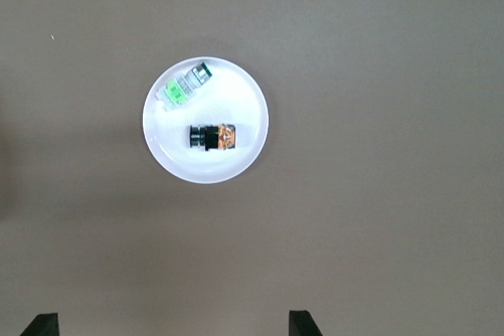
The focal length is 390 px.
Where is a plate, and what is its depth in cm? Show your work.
Pixel: (248, 158)
Opposite edges: (142, 120), (268, 120)
Span in pixels = 268 - 142 = 126 px
Physical span: about 18.6 cm
Depth = focal length * physical span / span in pixels = 390 * 18.6 / 126 = 57.6 cm
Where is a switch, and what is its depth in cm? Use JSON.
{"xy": [211, 137], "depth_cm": 57.1}
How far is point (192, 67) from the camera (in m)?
0.552
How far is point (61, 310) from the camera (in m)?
0.682
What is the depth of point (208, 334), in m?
0.678
